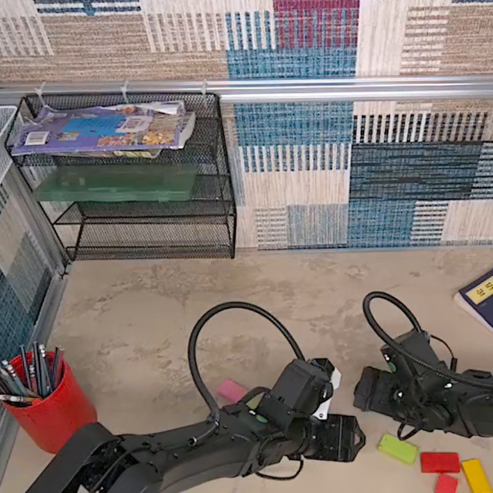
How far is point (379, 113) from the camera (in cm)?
102.8
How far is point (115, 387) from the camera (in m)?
1.030
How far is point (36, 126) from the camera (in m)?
0.857
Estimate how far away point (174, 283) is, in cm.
118.6
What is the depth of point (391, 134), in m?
1.066
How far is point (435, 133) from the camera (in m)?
1.069
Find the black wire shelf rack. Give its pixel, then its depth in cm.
(115, 176), 103.9 cm
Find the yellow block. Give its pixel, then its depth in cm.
(479, 482), 90.2 cm
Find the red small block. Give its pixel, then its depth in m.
(446, 486), 0.905 m
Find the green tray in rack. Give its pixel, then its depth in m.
(136, 183), 1.026 m
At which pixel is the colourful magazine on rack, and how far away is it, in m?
(142, 129), 0.843 m
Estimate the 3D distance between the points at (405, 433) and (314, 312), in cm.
35.8
